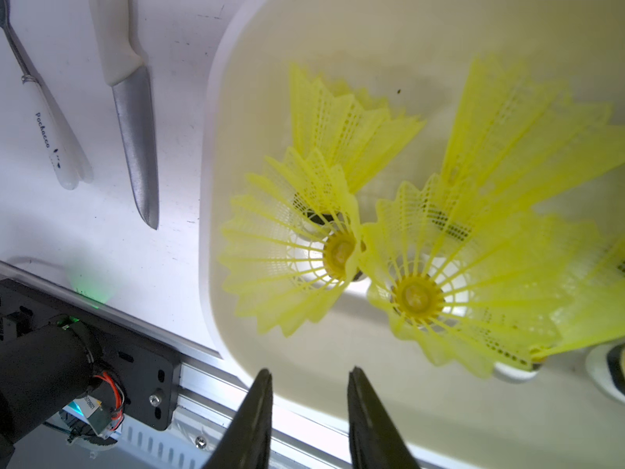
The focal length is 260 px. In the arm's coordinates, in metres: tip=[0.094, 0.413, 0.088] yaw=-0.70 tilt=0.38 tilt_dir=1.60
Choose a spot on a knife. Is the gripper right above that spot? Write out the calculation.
Knife: at (125, 70)
Going straight down, the gripper lands at: (336, 295)
Offset right in the image ≈ -0.138 m
Offset up in the image ≈ 0.132 m
Image right, in the arm's axes = (cos(yaw), sin(yaw)) = (cos(-0.70), sin(-0.70)) = (0.765, -0.644)
Image up, in the arm's axes = (-sin(yaw), cos(yaw)) = (0.644, 0.765)
Move = offset right × image right + offset up × image up = -0.138 × (0.765, -0.644) + 0.132 × (0.644, 0.765) = (-0.021, 0.190) m
Goal = tip + move = (0.094, 0.413) + (-0.021, 0.190) = (0.073, 0.603) m
Distance to move = √((-0.021)² + 0.190²) = 0.191 m
Lined up (within 0.02 m)? 0.191 ≥ 0.02, so no
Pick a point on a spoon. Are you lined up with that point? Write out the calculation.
Spoon: at (52, 132)
Going straight down, the gripper lands at: (336, 295)
Offset right in the image ≈ -0.208 m
Offset up in the image ≈ 0.098 m
Image right, in the arm's axes = (cos(yaw), sin(yaw)) = (cos(-0.70), sin(-0.70)) = (0.765, -0.644)
Image up, in the arm's axes = (-sin(yaw), cos(yaw)) = (0.644, 0.765)
Move = offset right × image right + offset up × image up = -0.208 × (0.765, -0.644) + 0.098 × (0.644, 0.765) = (-0.096, 0.209) m
Goal = tip + move = (0.094, 0.413) + (-0.096, 0.209) = (-0.002, 0.622) m
Distance to move = √((-0.096)² + 0.209²) = 0.230 m
Lined up (within 0.02 m)? 0.230 ≥ 0.02, so no
